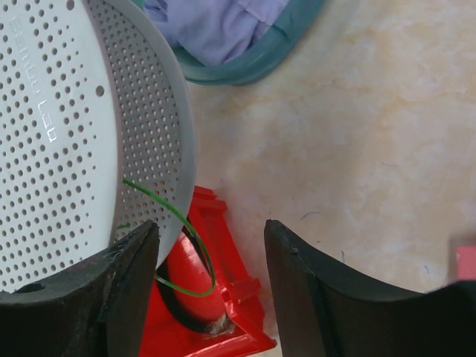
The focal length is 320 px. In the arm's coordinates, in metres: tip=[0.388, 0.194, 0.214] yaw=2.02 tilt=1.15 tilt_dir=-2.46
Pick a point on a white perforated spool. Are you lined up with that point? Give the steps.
White perforated spool: pixel (42, 88)
Going straight down, the gripper lands at: (302, 241)
Error right in the picture ≈ -0.032 m
Error up in the picture ≈ 0.042 m
Picture right, in the arm's axes = (cos(yaw), sin(yaw)) = (cos(2.02), sin(2.02)) = (-0.434, 0.901)
Picture up, in the arm's axes = (-sin(yaw), cos(yaw)) = (-0.901, -0.434)
Move = error right * picture right + error up * picture up = -0.032 * (-0.434, 0.901) + 0.042 * (-0.901, -0.434) = (-0.024, -0.047) m
Goal = tip + move = (0.388, 0.194) + (-0.024, -0.047) = (0.364, 0.147) m
Distance to move = sqrt((-0.024)^2 + (-0.047)^2) = 0.053 m
Lined up (within 0.02 m)? 0.053 >= 0.02, so no
